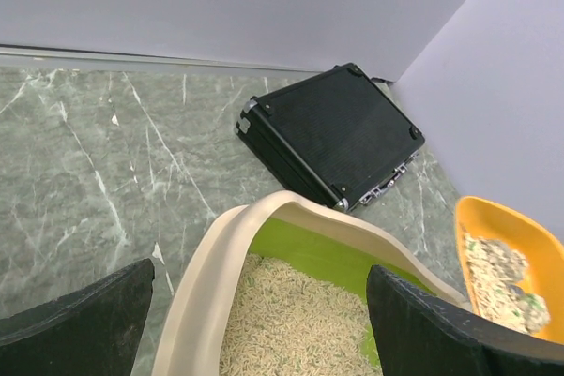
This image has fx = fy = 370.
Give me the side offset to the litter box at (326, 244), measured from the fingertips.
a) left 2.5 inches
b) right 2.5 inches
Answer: b)
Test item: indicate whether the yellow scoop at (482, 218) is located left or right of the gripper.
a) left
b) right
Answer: b)
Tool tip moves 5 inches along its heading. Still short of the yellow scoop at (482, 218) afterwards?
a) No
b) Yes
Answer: a)
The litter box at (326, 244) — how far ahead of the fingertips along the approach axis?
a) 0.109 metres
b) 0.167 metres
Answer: b)
